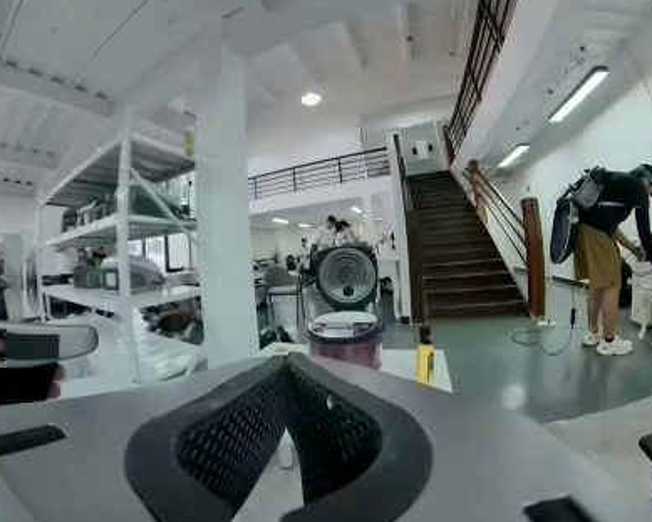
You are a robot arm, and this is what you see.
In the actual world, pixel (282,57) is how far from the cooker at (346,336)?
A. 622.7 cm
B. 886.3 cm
A. 622.7 cm
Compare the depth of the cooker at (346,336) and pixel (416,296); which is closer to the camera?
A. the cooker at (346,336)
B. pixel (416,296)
A. the cooker at (346,336)
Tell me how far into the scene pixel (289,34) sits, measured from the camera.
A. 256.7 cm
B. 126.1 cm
B. 126.1 cm
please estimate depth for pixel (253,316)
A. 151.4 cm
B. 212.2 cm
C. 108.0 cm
A. 151.4 cm
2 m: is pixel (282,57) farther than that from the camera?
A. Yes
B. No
A. Yes
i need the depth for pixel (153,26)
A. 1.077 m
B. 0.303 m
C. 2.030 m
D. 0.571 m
A. 1.077 m
